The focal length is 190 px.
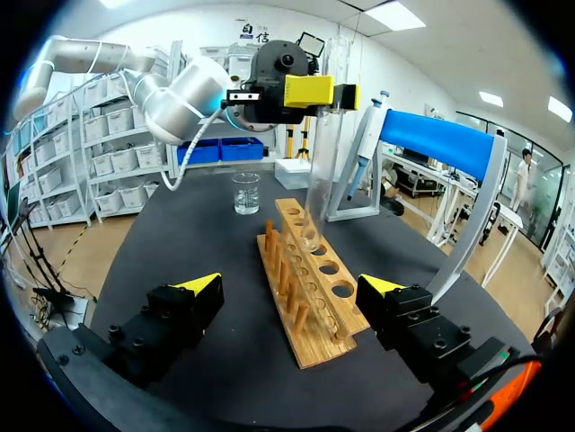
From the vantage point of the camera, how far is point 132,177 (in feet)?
5.351

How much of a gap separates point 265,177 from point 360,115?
2614 mm

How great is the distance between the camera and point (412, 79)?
2510 millimetres

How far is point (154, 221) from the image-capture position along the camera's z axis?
0.368 meters

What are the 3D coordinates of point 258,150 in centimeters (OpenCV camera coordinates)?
(-31.6, -56.7, 174.0)

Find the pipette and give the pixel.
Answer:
[364, 154]

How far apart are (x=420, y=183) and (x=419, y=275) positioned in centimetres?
312.1

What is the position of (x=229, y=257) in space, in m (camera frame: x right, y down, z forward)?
(-0.105, 0.081, 0.303)

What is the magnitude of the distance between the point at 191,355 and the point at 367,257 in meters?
0.321

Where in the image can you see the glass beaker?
(245,193)

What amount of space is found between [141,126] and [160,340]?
2.020 m

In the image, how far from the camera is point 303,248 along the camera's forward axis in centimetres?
21.2

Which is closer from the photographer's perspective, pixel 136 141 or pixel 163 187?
pixel 163 187

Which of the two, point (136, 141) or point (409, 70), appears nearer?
point (136, 141)

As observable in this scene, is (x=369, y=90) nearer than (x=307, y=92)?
No

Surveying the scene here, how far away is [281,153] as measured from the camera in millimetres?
2134

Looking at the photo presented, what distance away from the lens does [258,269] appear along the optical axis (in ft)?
0.943

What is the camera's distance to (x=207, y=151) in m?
1.579

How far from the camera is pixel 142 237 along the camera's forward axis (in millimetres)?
312
